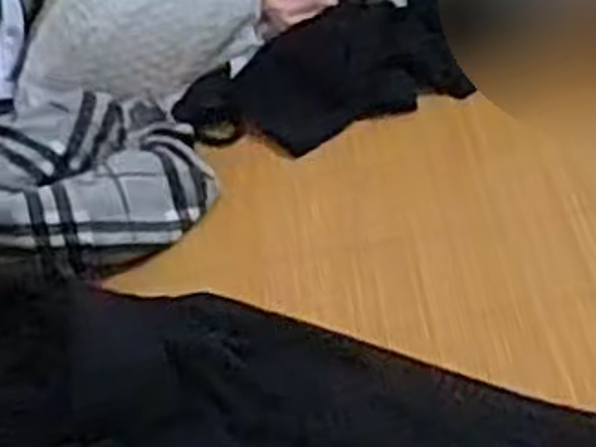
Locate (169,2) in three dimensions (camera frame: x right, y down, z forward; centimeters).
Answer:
(-8.0, -13.9, 68.1)

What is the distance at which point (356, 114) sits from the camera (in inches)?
28.17

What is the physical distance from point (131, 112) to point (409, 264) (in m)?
0.199

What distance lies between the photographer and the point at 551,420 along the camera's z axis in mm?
495

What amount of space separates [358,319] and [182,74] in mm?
215

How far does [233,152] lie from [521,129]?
18.5cm

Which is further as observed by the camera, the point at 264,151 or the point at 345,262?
the point at 264,151

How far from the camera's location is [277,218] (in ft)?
2.112

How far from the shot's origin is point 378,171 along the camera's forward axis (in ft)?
2.193

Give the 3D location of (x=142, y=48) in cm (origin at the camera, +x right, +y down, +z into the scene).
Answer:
(-9.6, -10.8, 67.4)

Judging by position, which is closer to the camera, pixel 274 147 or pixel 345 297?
pixel 345 297

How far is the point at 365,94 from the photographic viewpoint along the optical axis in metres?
0.720

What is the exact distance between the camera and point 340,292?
594 mm

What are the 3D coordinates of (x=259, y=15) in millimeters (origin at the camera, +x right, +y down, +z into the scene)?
(-26, -142, 736)

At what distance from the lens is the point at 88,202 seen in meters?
0.618

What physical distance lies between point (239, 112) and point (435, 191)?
156mm

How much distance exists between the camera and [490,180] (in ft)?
2.121

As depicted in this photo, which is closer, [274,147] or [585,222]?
[585,222]

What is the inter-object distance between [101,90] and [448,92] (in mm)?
230

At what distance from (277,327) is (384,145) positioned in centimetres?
18.1

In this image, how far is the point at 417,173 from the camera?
66.2cm
